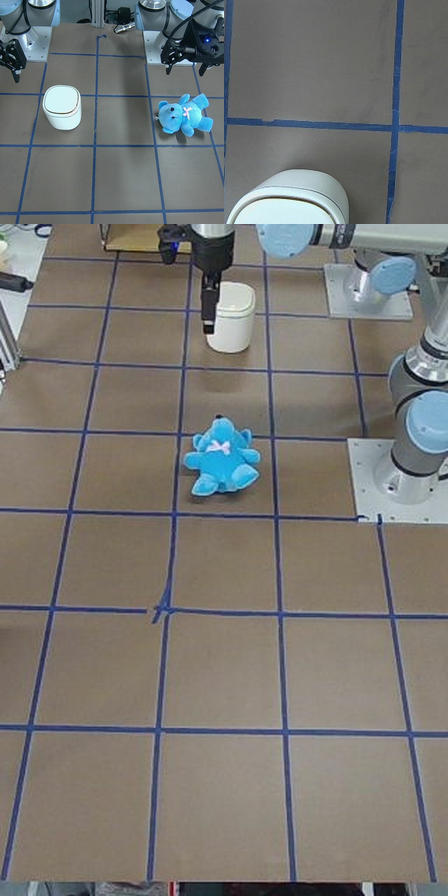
I want to know how far point (239, 66) is from the camera. Use inches. Answer: 20.8
depth from camera for point (306, 56)
Use inches. Answer: 20.5
From where this photo was taken, how far away is point (250, 65) (inches)? Answer: 20.8
Point (254, 86) — depth (inches)? Answer: 20.9
How far is point (239, 55) to point (239, 66) (inches)? Answer: 0.6
distance camera point (239, 55)
Use inches. Answer: 20.8
For this image, determine the depth of point (299, 128). Use inches. Answer: 20.9
What depth does the camera see point (301, 6) at (inches)? Answer: 20.4
